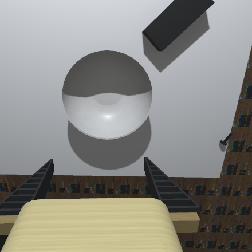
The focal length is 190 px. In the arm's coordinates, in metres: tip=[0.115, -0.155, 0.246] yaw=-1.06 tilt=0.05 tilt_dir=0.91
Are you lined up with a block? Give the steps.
Block: pixel (178, 15)
Spot straight below the gripper: (104, 102)
Offset right in the image: about 0.127 m
Offset up in the image: about 0.153 m
Image right, in the arm's axes = (cos(yaw), sin(yaw)) = (cos(-1.06), sin(-1.06)) = (0.489, -0.872)
Image up, in the arm's axes = (-sin(yaw), cos(yaw)) = (0.872, 0.489)
Move = offset right * image right + offset up * image up = 0.127 * (0.489, -0.872) + 0.153 * (0.872, 0.489) = (0.196, -0.036) m
New position = tip + move = (0.115, -0.155) + (0.196, -0.036) = (0.311, -0.191) m
Distance to move = sqrt(0.196^2 + (-0.036)^2) = 0.199 m
Lined up (within 0.02 m)? 0.199 >= 0.02, so no
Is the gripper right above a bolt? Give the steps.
Bolt: pixel (225, 139)
Spot straight below the gripper: (104, 102)
Offset right in the image: about 0.259 m
Offset up in the image: about -0.088 m
Image right, in the arm's axes = (cos(yaw), sin(yaw)) = (cos(-1.06), sin(-1.06)) = (0.489, -0.872)
Image up, in the arm's axes = (-sin(yaw), cos(yaw)) = (0.872, 0.489)
Move = offset right * image right + offset up * image up = 0.259 * (0.489, -0.872) + (-0.088) * (0.872, 0.489) = (0.050, -0.269) m
New position = tip + move = (0.115, -0.155) + (0.050, -0.269) = (0.165, -0.424) m
Distance to move = sqrt(0.050^2 + (-0.269)^2) = 0.274 m
Lined up (within 0.02 m)? 0.274 >= 0.02, so no
